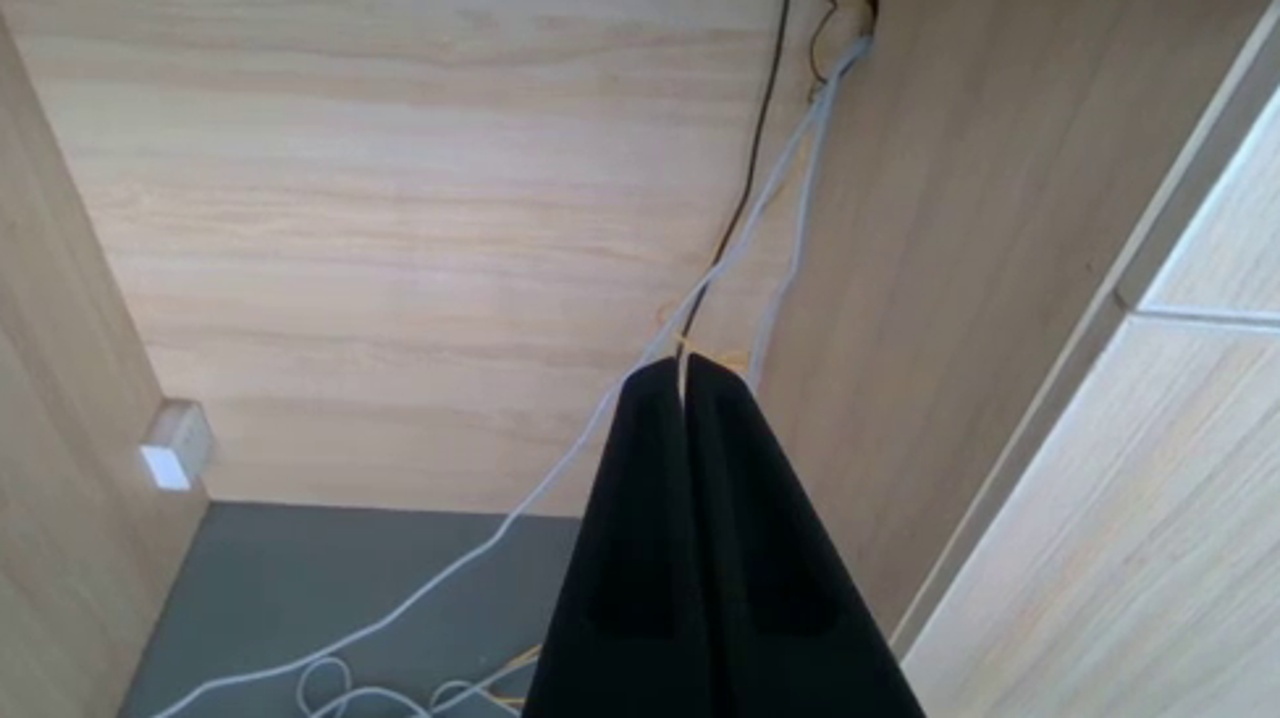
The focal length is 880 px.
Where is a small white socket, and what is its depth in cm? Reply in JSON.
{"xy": [171, 444], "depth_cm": 99.3}
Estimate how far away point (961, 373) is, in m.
0.489
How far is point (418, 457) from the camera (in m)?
1.113
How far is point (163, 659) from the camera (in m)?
1.039
